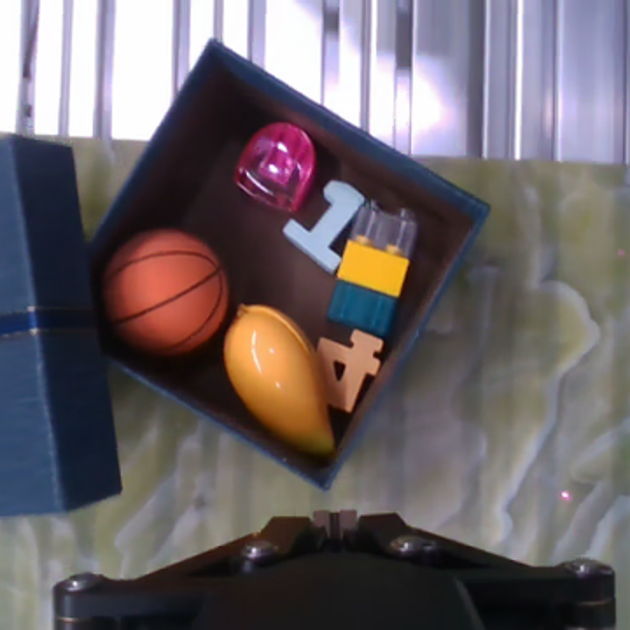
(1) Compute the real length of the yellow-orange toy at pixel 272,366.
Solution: ~3.2 in
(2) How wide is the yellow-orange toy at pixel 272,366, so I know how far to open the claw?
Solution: ~1.7 in
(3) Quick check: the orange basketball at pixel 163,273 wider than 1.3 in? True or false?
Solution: true
